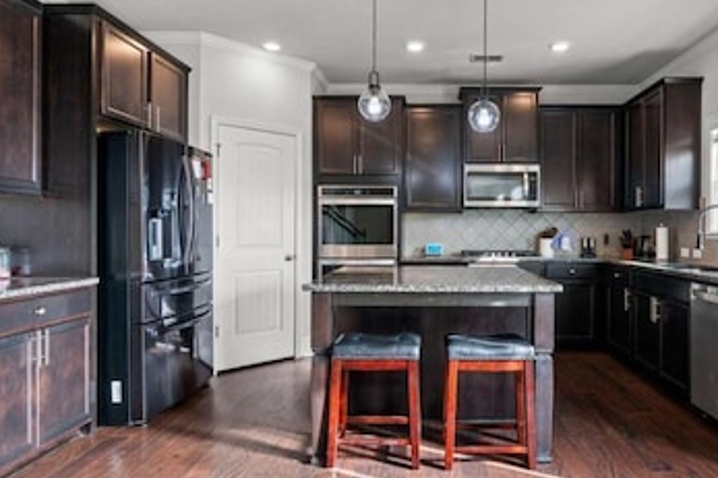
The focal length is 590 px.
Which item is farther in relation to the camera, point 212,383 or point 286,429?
point 212,383

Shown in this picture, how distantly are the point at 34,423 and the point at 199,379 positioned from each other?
1371 mm

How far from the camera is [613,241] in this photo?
19.3ft

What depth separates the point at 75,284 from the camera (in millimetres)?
3264

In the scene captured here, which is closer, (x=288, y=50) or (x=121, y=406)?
(x=121, y=406)

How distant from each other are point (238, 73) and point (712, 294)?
389 centimetres

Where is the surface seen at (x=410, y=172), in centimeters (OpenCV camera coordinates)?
(53, -65, 575)

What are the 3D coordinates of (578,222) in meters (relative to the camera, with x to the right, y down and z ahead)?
(2.31, -0.17, 5.92)

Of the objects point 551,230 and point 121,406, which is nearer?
point 121,406

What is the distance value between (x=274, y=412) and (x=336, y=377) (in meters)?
1.12

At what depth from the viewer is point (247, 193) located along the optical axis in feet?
16.6

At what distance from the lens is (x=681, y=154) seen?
459 cm

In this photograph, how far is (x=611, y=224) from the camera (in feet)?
19.3

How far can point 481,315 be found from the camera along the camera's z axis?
322cm

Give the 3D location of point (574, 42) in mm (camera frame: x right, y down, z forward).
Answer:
(1739, -1577, 4548)

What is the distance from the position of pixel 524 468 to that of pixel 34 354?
2.37 metres

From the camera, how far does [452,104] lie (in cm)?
571

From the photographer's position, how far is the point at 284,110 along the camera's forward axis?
530 centimetres

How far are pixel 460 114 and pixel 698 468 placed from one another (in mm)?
3901

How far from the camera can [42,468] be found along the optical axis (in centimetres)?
301

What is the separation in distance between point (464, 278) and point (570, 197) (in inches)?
117

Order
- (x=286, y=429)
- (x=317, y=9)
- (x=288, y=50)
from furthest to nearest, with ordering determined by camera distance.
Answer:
(x=288, y=50)
(x=317, y=9)
(x=286, y=429)

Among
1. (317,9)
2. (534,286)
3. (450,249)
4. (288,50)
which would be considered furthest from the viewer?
(450,249)
